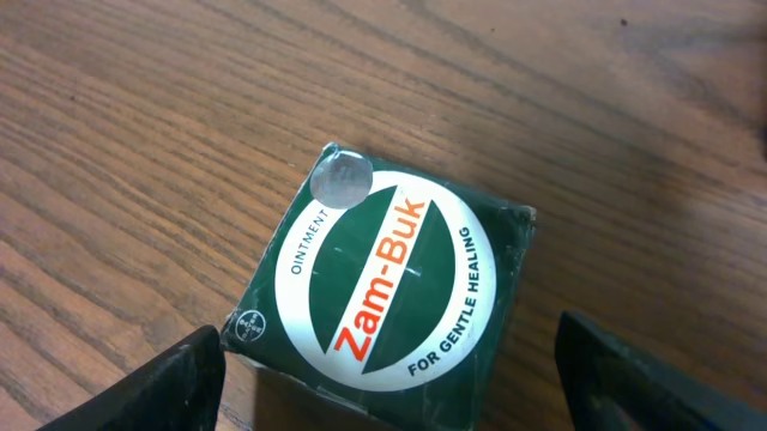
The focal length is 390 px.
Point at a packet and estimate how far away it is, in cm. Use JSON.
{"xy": [368, 315], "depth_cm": 9.0}
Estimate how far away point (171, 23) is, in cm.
17.5
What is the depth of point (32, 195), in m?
0.140
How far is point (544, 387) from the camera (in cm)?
10.6
